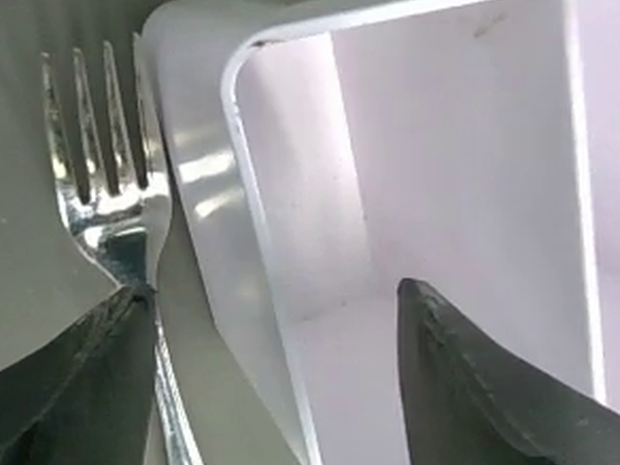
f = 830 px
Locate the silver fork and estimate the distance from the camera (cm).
<122, 215>, 20 centimeters
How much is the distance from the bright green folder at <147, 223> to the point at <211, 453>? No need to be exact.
no bright green folder visible
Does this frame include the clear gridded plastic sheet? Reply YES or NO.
NO
